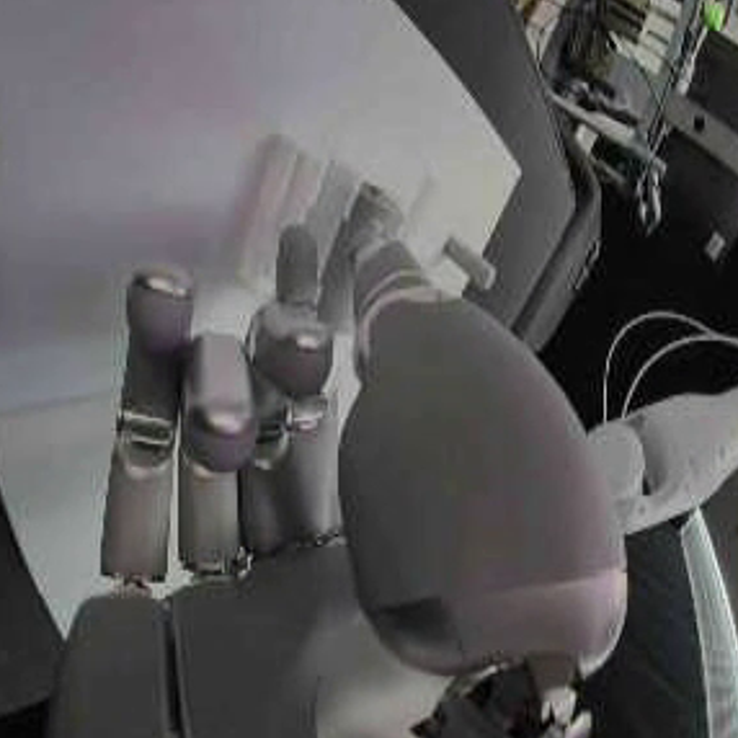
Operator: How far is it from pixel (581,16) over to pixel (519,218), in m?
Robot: 0.909
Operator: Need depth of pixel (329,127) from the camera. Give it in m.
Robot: 0.135
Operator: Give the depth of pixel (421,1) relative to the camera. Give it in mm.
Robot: 128
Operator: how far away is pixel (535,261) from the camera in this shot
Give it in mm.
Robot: 561
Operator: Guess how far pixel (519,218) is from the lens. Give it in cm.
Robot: 38.0
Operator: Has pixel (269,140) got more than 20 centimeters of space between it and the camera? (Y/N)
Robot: N.
